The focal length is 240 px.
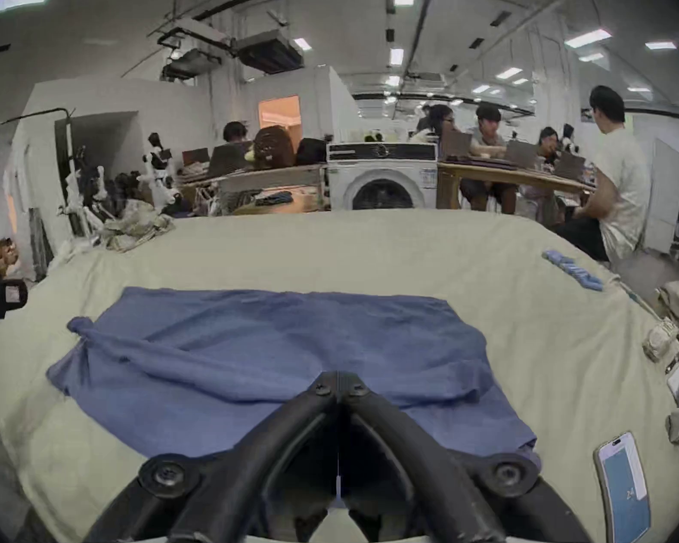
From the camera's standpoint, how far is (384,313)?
0.316 metres

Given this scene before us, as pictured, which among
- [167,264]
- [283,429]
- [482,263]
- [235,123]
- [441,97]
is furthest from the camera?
[441,97]

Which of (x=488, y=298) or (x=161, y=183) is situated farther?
(x=161, y=183)

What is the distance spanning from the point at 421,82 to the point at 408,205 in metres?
7.629

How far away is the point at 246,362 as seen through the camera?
0.268 meters

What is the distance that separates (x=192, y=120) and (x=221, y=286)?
6.233 m

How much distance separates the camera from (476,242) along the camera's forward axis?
591 mm

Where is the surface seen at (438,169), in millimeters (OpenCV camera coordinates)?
(536, -545, 1175)

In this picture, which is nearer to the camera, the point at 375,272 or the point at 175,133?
the point at 375,272

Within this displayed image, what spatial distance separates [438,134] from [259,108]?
5718 millimetres

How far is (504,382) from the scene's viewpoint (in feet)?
0.724

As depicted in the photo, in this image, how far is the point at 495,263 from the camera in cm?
47.5

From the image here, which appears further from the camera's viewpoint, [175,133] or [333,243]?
[175,133]

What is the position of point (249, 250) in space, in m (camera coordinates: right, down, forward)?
(-0.236, -0.055, 0.616)

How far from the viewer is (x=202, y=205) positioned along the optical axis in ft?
13.710

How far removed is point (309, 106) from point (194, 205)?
3.677 m

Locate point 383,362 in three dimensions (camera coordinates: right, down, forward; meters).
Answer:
(0.049, 0.101, 0.256)

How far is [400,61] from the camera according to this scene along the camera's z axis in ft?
16.533

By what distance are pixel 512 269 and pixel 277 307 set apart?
480mm

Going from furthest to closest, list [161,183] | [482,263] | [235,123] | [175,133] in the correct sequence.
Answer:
[175,133] → [161,183] → [235,123] → [482,263]

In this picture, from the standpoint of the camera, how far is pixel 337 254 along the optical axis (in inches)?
22.17

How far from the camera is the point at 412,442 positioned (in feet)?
0.201

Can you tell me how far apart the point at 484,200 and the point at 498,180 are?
73.9 cm
